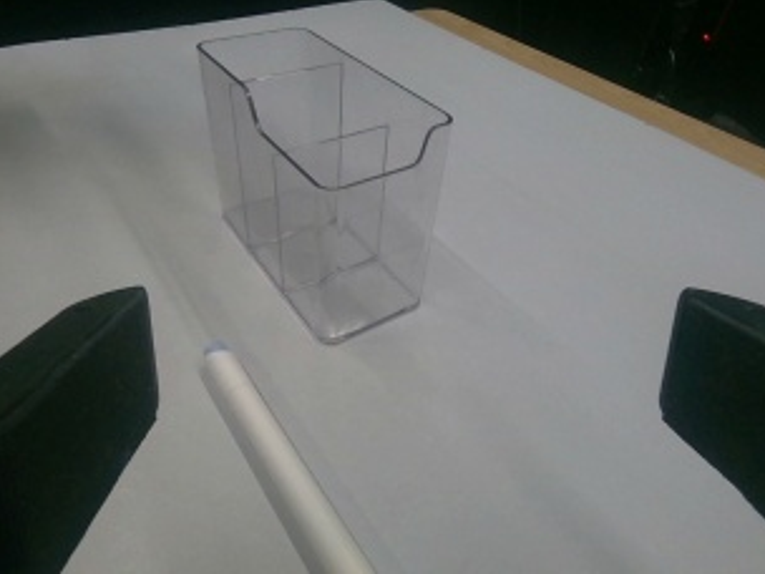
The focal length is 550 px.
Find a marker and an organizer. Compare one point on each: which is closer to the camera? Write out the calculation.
Marker: at (318, 534), depth ≈ 18.4 cm
Organizer: at (275, 89), depth ≈ 28.6 cm
Depths: 18.4 < 28.6
Closer to the camera: marker
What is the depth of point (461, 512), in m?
0.201
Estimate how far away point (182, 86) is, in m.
0.478
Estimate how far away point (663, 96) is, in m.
1.880
